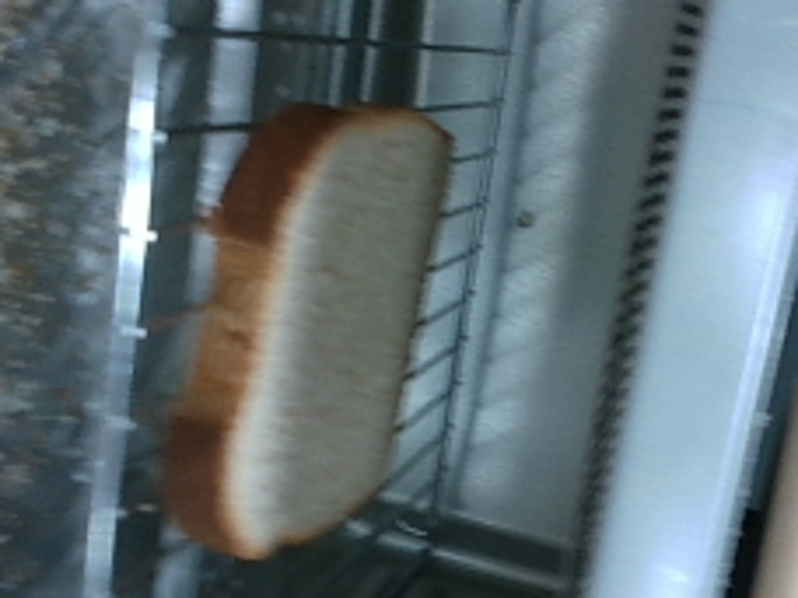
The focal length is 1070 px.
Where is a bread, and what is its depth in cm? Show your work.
Position in the image: (330, 208)
Endpoints: (256, 556), (346, 111)
Size in pixels = √((346 − 256)² + (556 − 111)²) = 454 px
Physical size ≈ 9.7 cm
Distance = focal length × physical size ÷ size in pixels = 1070 × 9.7 ÷ 454 = 22.9 cm
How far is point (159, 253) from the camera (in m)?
0.307
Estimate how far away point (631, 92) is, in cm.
39.0
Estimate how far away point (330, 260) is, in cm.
23.3
